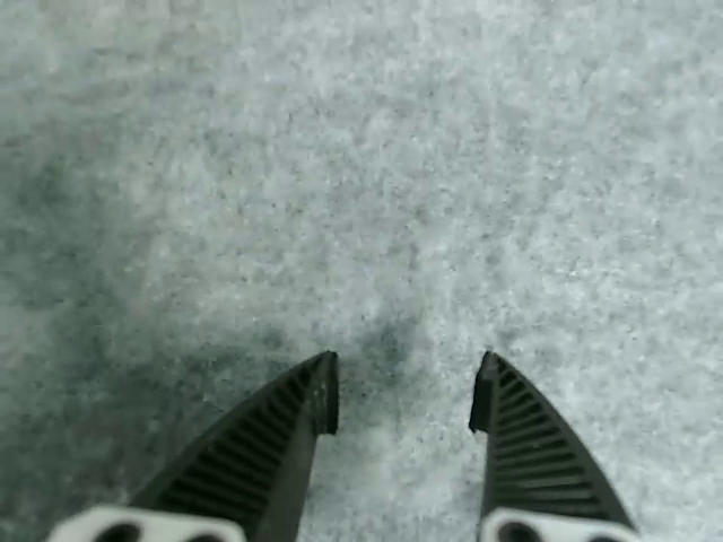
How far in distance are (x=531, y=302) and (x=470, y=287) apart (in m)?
0.019

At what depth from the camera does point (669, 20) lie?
185 mm

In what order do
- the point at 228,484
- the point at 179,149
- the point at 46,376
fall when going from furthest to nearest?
1. the point at 179,149
2. the point at 46,376
3. the point at 228,484

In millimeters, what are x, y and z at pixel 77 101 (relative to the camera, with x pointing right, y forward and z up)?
(-92, 158, 53)

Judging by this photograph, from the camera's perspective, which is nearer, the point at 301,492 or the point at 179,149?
the point at 301,492

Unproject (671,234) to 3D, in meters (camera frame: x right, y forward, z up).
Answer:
(0.094, 0.163, 0.012)

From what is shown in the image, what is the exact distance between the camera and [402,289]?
152 mm

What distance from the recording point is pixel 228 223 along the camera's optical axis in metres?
0.153

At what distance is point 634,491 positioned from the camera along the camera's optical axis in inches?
5.61

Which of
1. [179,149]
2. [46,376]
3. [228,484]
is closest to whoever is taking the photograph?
[228,484]

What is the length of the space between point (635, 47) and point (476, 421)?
5.83 inches

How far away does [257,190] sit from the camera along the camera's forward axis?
0.513 feet

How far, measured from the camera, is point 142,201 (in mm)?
152

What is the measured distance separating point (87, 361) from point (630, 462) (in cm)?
15.3

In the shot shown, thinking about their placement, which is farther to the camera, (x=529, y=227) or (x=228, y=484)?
(x=529, y=227)

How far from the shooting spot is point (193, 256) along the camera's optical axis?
15.0cm

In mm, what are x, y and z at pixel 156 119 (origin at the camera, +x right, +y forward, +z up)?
(-68, 159, 47)

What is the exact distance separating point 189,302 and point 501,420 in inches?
3.65

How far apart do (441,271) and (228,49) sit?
0.328ft

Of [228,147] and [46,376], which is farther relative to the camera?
[228,147]

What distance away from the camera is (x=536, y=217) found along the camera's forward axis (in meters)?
0.161

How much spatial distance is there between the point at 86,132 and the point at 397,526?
146 mm

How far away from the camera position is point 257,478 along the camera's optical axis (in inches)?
3.44
